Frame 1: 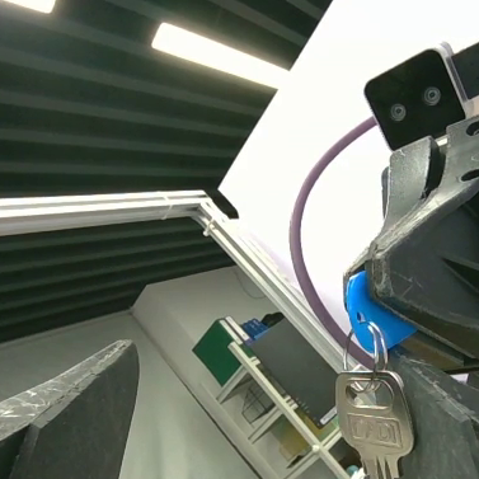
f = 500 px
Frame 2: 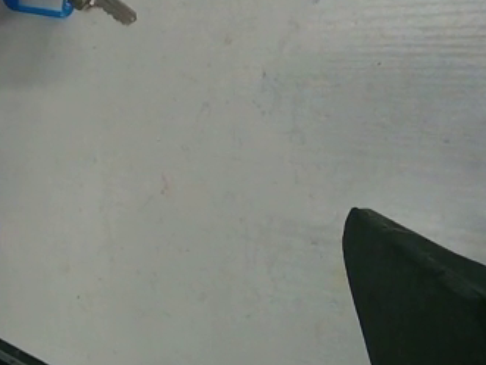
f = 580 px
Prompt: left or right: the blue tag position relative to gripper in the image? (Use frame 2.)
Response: Left.

